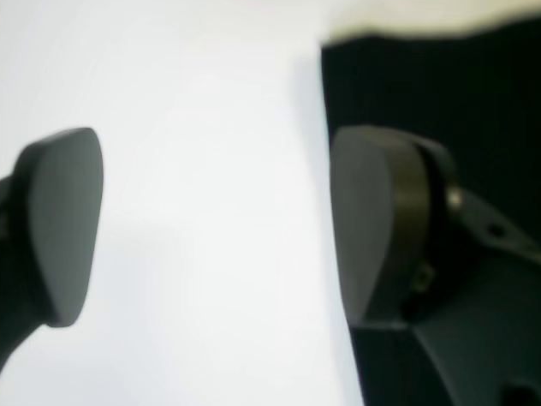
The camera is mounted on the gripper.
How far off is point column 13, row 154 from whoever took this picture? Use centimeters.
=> Point column 13, row 154 sits about 25.7 cm away.
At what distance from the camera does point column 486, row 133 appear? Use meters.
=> It's 0.206 m away.
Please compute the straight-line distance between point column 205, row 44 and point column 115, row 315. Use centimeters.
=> It's about 15.2 cm.
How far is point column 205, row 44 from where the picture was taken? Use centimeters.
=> It's about 25.5 cm away.
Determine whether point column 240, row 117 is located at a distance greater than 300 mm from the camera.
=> no
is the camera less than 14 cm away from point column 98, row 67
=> no
